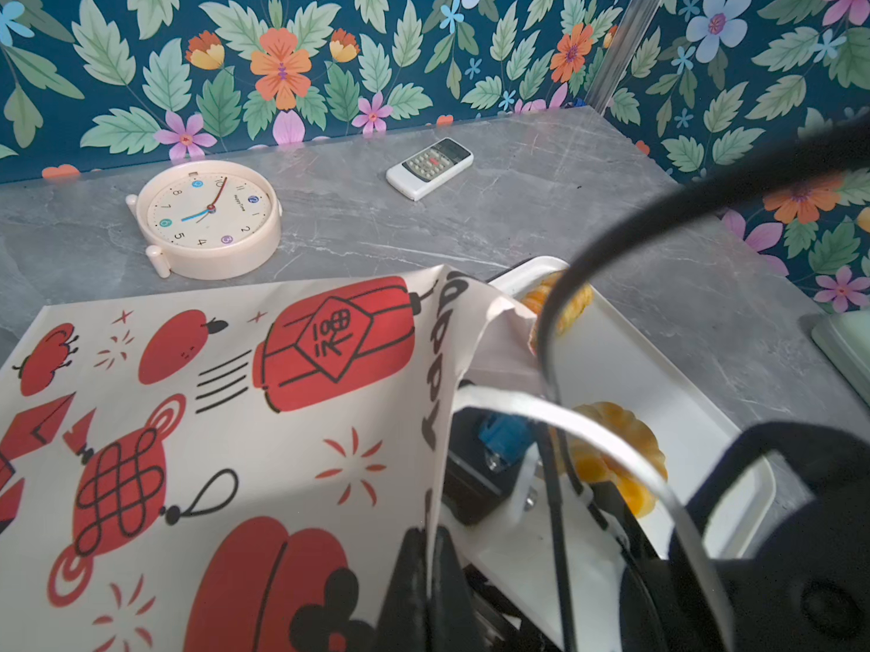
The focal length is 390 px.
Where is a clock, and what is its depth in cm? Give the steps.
Position in the image: (204, 211)
Edges: (149, 243), (274, 194)
Size in pixels = sqrt((274 - 149)^2 + (243 - 194)^2) = 134 px
Real size: about 12.2 cm
Depth = focal length * real size / size in pixels = 390 * 12.2 / 134 = 35.5 cm
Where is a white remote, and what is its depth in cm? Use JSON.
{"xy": [439, 162], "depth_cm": 52.2}
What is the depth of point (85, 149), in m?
0.430
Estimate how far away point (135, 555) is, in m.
0.153
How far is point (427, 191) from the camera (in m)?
0.498
